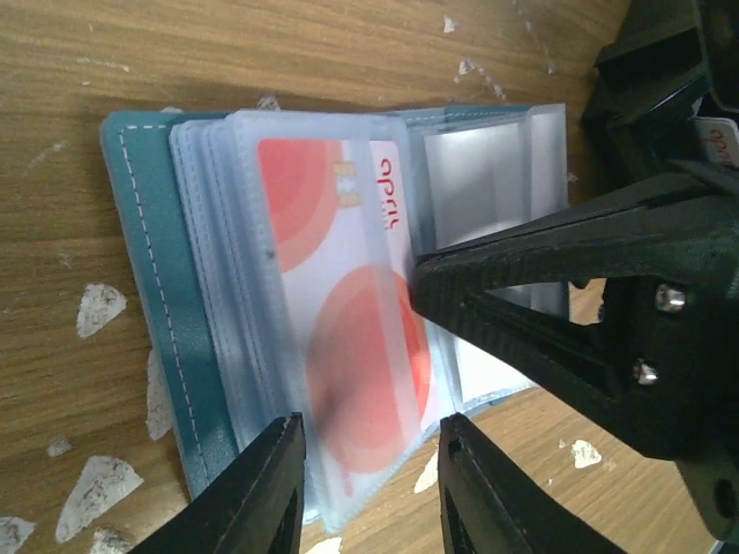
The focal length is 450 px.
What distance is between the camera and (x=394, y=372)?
0.407 feet

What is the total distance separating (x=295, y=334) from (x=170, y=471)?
0.139 feet

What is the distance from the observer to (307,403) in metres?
0.105

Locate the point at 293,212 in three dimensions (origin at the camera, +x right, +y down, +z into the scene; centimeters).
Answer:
(-1.7, -1.6, 10.3)

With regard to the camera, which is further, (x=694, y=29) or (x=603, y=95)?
(x=603, y=95)

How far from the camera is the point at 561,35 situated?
204mm

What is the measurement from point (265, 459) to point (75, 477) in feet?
0.154

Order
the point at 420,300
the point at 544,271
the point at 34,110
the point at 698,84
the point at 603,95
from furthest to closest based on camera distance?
the point at 603,95 → the point at 698,84 → the point at 420,300 → the point at 544,271 → the point at 34,110

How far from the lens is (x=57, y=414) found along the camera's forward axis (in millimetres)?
89

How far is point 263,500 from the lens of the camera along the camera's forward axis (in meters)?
0.070

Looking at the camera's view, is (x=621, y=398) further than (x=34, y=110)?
Yes

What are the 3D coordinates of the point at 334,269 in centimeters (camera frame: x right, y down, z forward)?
(-0.8, -0.3, 11.1)

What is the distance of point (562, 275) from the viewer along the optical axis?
0.109 meters

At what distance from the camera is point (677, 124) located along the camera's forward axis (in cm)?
17.5

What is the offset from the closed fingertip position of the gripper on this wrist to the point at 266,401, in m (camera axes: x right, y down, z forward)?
(-0.024, -0.007, 0.008)

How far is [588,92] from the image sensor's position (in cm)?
21.8

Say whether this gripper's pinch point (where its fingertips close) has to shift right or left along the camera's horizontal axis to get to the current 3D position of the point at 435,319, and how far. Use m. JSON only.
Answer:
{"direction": "right", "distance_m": 0.019}

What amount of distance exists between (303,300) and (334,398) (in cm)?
2.5

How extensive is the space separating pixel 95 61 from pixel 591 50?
8.69 inches

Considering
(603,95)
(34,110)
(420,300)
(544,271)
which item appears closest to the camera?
(34,110)

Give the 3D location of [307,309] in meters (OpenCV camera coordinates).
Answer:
(-0.014, 0.006, 0.105)

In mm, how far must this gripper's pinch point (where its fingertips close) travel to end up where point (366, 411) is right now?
22

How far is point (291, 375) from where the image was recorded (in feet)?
0.337

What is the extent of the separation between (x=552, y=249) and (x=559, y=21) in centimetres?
15.1

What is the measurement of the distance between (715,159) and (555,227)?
120 millimetres

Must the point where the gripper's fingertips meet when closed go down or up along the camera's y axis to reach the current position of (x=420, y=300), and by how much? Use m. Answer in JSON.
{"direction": "up", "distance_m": 0.029}

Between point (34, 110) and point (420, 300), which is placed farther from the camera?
point (420, 300)
